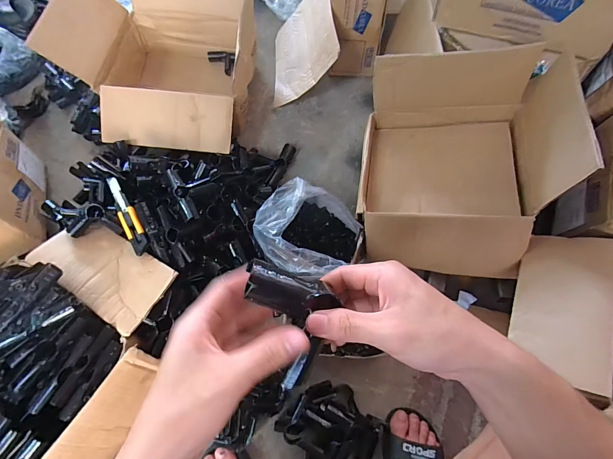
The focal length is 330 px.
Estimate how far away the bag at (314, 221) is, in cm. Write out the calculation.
Edge pixels: (257, 211), (354, 259)
Real size across the view ~ 23.8 cm
Size in pixels = sqrt((354 - 257)**2 + (259 - 211)**2) = 108 px
Depth = focal length * real size / size in pixels = 330 * 23.8 / 108 = 72.7 cm
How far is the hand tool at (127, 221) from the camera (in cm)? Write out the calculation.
Edge pixels: (109, 177), (144, 252)
Real size across the view ~ 16.9 cm
Size in pixels = sqrt((144 - 109)**2 + (252 - 177)**2) = 83 px
Depth = focal length * real size / size in pixels = 330 * 16.9 / 83 = 67.2 cm
